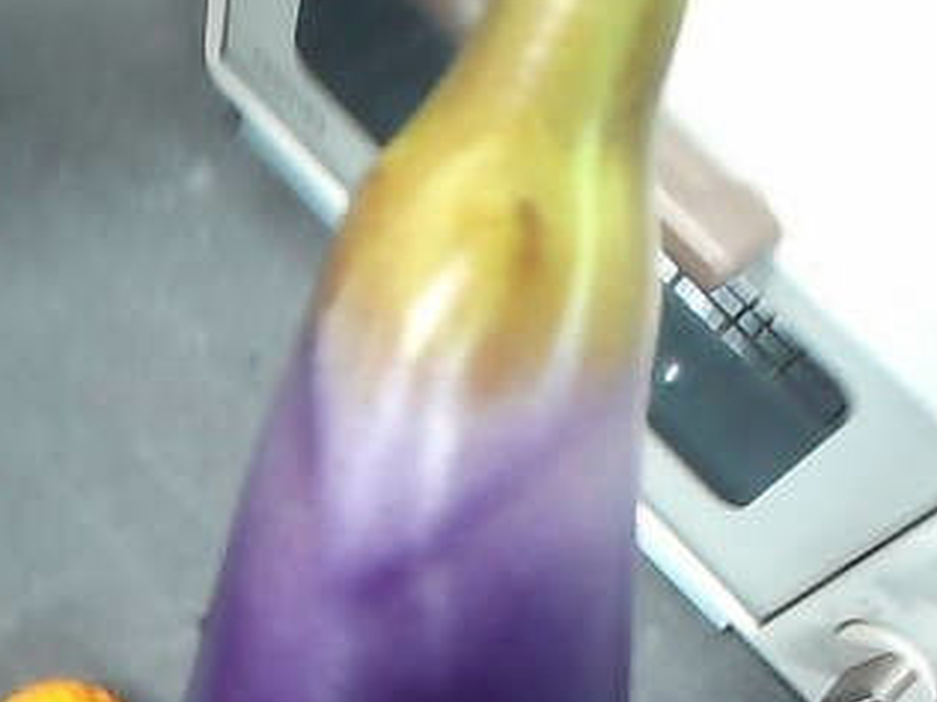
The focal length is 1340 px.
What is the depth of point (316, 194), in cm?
52.6
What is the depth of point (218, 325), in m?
0.513
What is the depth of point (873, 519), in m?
0.385
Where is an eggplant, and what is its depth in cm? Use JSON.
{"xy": [420, 679], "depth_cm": 8.9}
